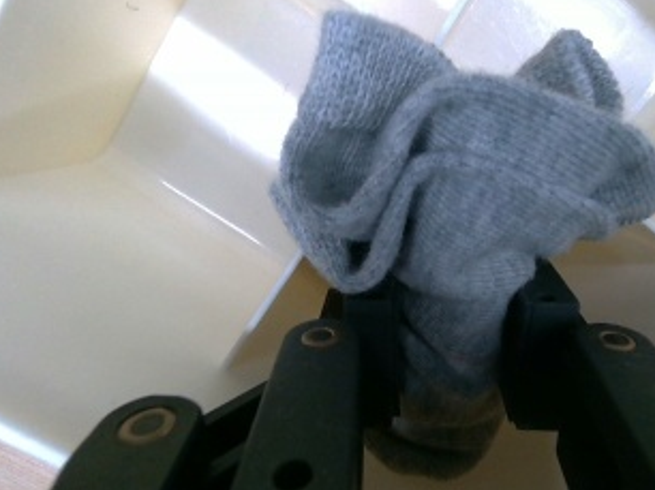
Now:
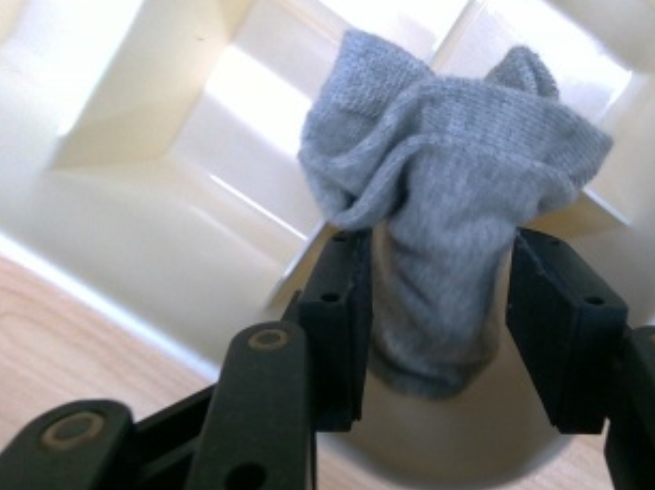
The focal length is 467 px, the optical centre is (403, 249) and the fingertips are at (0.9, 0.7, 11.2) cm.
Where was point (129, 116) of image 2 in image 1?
[37, 112]
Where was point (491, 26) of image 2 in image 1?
out of view
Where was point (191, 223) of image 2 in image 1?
[134, 251]
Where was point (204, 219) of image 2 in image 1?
[152, 242]
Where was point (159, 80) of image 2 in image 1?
[77, 63]
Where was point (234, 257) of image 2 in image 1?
[190, 291]
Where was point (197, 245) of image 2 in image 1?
[140, 283]
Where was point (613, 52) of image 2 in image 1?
[654, 26]
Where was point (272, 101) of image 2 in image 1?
[237, 88]
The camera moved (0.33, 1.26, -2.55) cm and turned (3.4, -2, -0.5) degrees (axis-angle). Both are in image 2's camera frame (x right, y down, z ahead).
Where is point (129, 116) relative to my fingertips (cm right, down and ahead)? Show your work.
Same point in image 1: (37, 112)
Lens distortion: small
With the camera's turn undone = (37, 112) rotated by (-3.4, 2, 0.5) degrees = (69, 142)
Disparity in x = 69 - 129 = -60 px
Pixels from centre = 69 - 403 = -334 px
Depth = (focal length * move right - pixels from centre * move ahead) / disparity = (467 * 0.33 - (-334) * (-2.55)) / (-60) = (154.11 - 851.7) / (-60) = -697.59 / (-60) = 11.6 cm
Right of the camera = (x - centre x) * depth / focal length = (129 - 403) * 11.6 / 467 = -6.8 cm
Down from the camera = (y - centre y) * depth / focal length = (116 - 249) * 11.6 / 467 = -3.3 cm
Offset = (right, down, depth) - fingertips = (-6.8, -3.3, 11.6) - (0.9, 0.7, 11.2) = (-7.7, -4.0, 0.4) cm
Between the fingers? no
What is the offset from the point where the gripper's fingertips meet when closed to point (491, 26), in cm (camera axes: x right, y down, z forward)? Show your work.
Same point in image 1: out of view, so can't triangulate
Depth ~ 14.1 cm
Right of the camera = (x - centre x) * depth / focal length = (491 - 403) * 14.1 / 467 = 2.7 cm
Down from the camera = (y - centre y) * depth / focal length = (26 - 249) * 14.1 / 467 = -6.7 cm
Offset = (right, down, depth) - fingertips = (2.7, -6.7, 14.1) - (0.9, 0.7, 11.2) = (1.8, -7.4, 2.9) cm
Between the fingers? no
